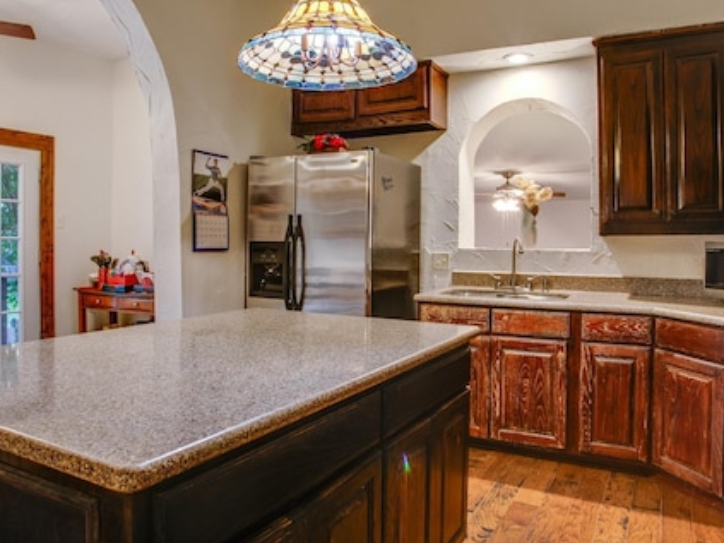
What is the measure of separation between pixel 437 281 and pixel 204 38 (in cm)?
212

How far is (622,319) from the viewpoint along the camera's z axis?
2916 millimetres

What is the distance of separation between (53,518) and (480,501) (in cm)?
214

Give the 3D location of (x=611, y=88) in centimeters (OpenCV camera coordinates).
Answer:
(134, -98, 316)

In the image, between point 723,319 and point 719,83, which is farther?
point 719,83

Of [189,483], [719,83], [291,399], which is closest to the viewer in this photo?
[189,483]

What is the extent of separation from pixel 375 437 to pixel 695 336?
6.06ft

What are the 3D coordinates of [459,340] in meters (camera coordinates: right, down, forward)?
(0.32, 0.22, 1.93)

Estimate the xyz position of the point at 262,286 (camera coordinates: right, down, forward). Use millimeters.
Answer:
(-632, 99, 3751)

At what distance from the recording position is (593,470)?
3.07 meters

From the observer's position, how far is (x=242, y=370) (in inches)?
55.9

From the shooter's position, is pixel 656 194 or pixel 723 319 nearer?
pixel 723 319

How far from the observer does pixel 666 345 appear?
9.12 ft

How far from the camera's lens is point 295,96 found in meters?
4.13

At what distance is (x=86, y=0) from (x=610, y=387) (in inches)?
169

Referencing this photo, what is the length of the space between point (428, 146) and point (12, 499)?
339 centimetres

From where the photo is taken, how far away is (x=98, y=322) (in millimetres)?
5443

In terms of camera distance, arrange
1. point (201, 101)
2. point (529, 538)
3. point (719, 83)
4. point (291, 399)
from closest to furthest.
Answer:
point (291, 399), point (529, 538), point (719, 83), point (201, 101)

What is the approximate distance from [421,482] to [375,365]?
467mm

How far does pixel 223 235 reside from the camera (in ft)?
11.9

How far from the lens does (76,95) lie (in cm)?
536

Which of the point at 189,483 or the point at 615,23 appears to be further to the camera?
the point at 615,23

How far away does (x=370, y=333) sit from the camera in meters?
1.97
